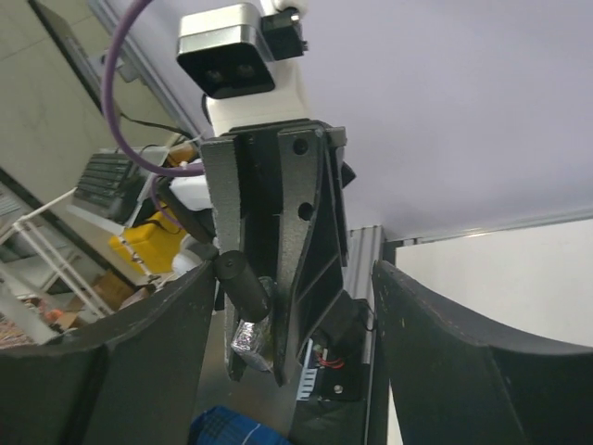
Operator: From the camera, how far is the spot at pixel (479, 318)? No need to be exact.
Robot: Looking through the camera, the spot at pixel (479, 318) is about 9 cm away.
Operator: From the camera, how far is the spot at pixel (462, 95)? No need to be exact.
Robot: Looking through the camera, the spot at pixel (462, 95) is about 61 cm away.
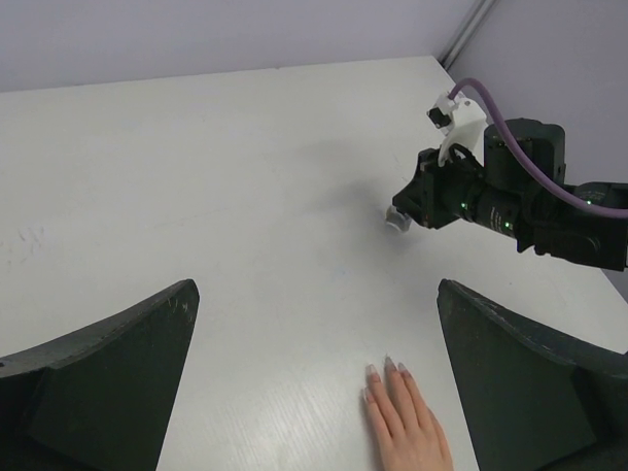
Operator: From the camera, how far is the spot at pixel (403, 359)? No need to be exact.
Robot: Looking through the camera, the spot at pixel (403, 359) is about 52 cm away.
Operator: From the camera, how far is the spot at pixel (9, 382)? No need to be exact.
Robot: Looking through the camera, the spot at pixel (9, 382) is about 6 cm away.
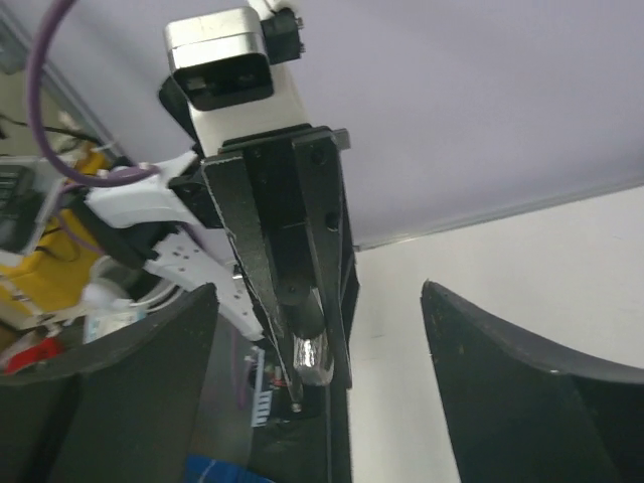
Operator: From the camera, how far is the spot at pixel (622, 53)? No need to be exact.
Robot: Looking through the camera, the spot at pixel (622, 53) is about 62 cm away.
Operator: From the camera, how far is the spot at pixel (261, 455)? No need to be exact.
Robot: Looking through the camera, the spot at pixel (261, 455) is about 61 cm away.
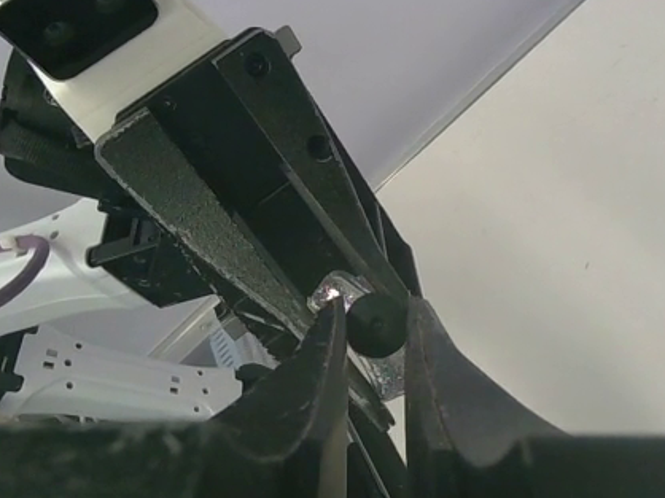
Operator: From the camera, how far is the spot at pixel (282, 398)? No need to be exact.
Robot: Looking through the camera, the spot at pixel (282, 398) is about 9 cm away.
Operator: From the camera, how far is the spot at pixel (113, 131)? No need to be exact.
Robot: Looking through the camera, the spot at pixel (113, 131) is about 20 cm away.
